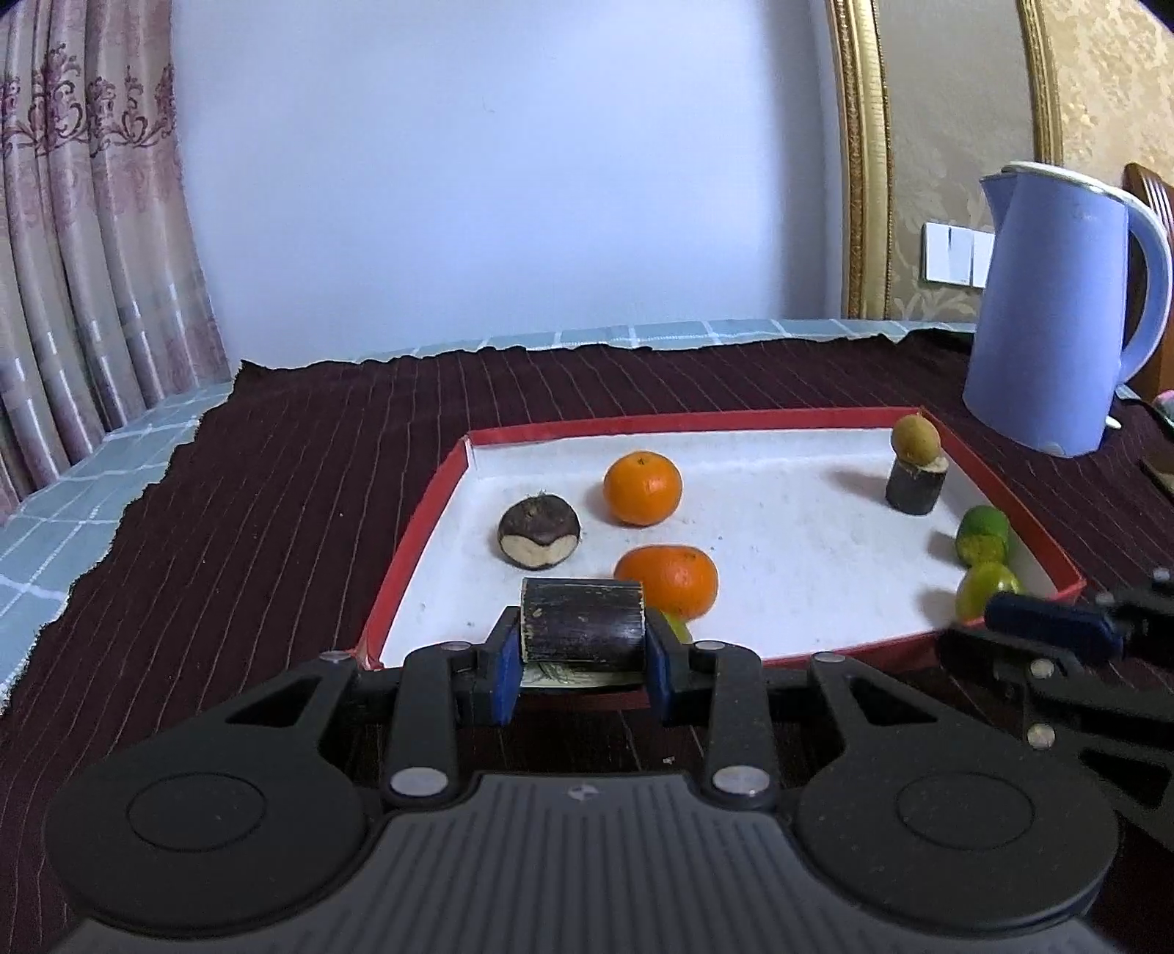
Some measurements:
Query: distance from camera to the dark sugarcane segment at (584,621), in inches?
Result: 5.2 in
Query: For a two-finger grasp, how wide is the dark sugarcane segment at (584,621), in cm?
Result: 3.1 cm
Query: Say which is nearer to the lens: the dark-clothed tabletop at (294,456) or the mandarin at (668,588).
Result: the mandarin
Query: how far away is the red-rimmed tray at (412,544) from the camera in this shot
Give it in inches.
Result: 10.1 in
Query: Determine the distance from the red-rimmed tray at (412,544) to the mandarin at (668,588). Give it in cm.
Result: 12.6 cm
